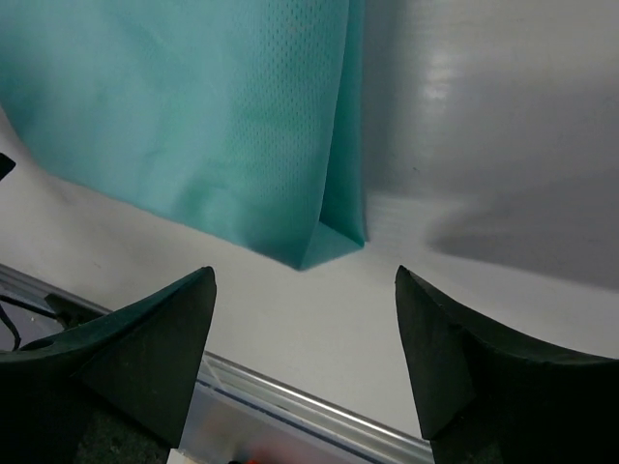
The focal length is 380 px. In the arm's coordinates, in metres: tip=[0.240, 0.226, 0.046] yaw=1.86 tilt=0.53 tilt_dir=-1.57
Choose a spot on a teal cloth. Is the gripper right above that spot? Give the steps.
Teal cloth: at (207, 113)
Where the gripper would land: (321, 254)
Offset right in the picture: about -0.042 m
Offset up in the picture: about 0.055 m
Picture right, in the arm's axes = (cos(yaw), sin(yaw)) = (cos(1.86), sin(1.86)) = (-0.285, 0.958)
Picture up, in the arm's axes = (-sin(yaw), cos(yaw)) = (-0.958, -0.285)
Move = offset right * picture right + offset up * picture up = -0.042 * (-0.285, 0.958) + 0.055 * (-0.958, -0.285) = (-0.041, -0.056) m
Target = tip + move = (0.240, 0.226) + (-0.041, -0.056) = (0.199, 0.170) m
Distance to move = sqrt((-0.041)^2 + (-0.056)^2) = 0.069 m
Lined up (within 0.02 m)? 0.069 >= 0.02, so no
